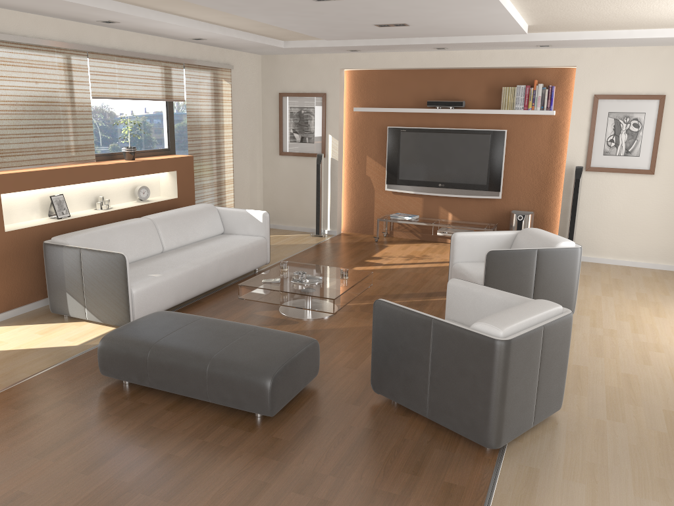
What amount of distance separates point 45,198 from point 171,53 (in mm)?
2269

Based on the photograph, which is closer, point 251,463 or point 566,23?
point 251,463

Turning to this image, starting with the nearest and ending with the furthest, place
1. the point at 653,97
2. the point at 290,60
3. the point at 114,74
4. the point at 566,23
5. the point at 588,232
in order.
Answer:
1. the point at 566,23
2. the point at 114,74
3. the point at 653,97
4. the point at 588,232
5. the point at 290,60

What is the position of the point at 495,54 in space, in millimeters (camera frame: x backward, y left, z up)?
(-7126, -1941, 2423)

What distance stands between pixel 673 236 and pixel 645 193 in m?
0.60

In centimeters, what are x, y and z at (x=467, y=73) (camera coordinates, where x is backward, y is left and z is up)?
(-754, -169, 232)

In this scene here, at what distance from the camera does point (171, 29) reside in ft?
19.0

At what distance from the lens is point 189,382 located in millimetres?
3465

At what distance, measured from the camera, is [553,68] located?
7134 millimetres

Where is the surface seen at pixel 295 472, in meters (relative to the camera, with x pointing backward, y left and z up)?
(-2.92, 0.21, -1.09)

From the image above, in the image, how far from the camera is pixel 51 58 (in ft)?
16.9

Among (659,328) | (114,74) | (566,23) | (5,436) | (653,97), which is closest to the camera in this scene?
(5,436)

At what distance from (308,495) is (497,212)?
5762 mm

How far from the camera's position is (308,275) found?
5.28 metres

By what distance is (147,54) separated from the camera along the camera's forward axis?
622 centimetres

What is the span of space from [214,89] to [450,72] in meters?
3.06

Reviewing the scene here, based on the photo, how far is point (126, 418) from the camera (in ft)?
11.1

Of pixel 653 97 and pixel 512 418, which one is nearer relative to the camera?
pixel 512 418

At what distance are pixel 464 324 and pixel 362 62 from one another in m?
4.95

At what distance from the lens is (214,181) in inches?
300

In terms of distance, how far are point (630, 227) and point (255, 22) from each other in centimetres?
487

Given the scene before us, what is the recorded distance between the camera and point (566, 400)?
145 inches

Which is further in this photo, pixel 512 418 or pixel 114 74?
pixel 114 74
